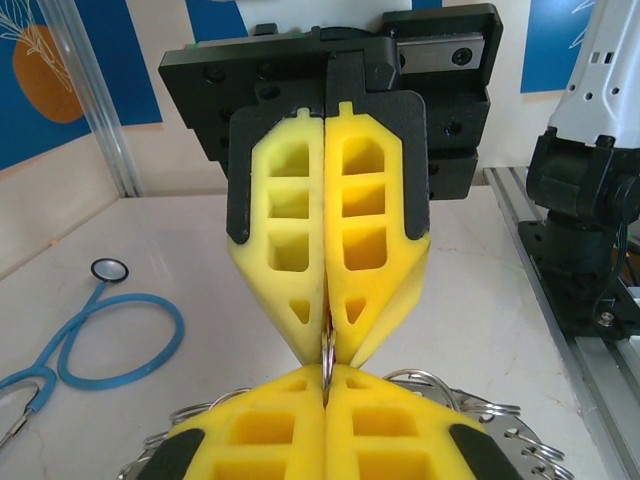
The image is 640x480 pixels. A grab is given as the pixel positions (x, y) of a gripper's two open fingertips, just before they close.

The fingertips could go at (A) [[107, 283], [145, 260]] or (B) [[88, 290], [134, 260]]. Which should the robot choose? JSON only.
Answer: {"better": "B", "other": "finger_hits_object"}

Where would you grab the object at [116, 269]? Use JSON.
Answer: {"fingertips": [[90, 286], [130, 263]]}

